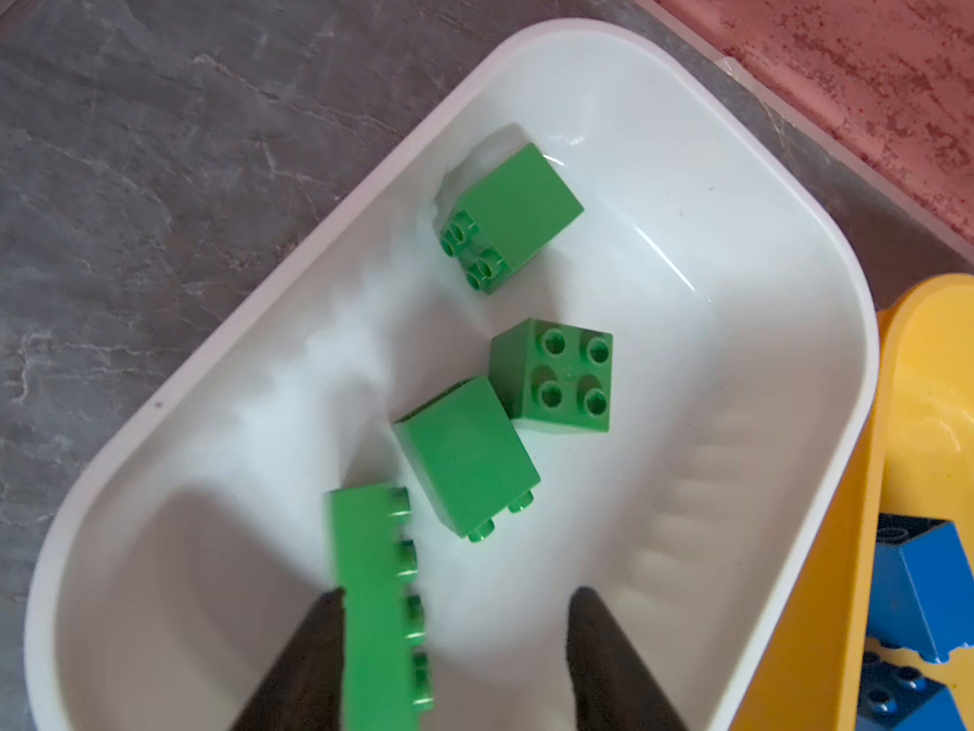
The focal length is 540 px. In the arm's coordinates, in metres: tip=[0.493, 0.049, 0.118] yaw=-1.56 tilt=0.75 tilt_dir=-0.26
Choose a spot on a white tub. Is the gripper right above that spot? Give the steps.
White tub: pixel (707, 263)
Where the gripper would land: (394, 558)
Error right in the image ~ 0.133 m
Error up in the image ~ 0.101 m
Image right, in the arm's axes = (cos(yaw), sin(yaw)) = (cos(-1.56), sin(-1.56)) = (0.011, -1.000)
Image up, in the arm's axes = (-sin(yaw), cos(yaw)) = (1.000, 0.011)
Move = error right * image right + error up * image up = 0.133 * (0.011, -1.000) + 0.101 * (1.000, 0.011) = (0.102, -0.132) m
New position = tip + move = (0.493, 0.049) + (0.102, -0.132) = (0.595, -0.083) m
Length of the move = sqrt(0.102**2 + (-0.132)**2) = 0.167 m
Lined up (within 0.02 m)? 0.167 >= 0.02, so no
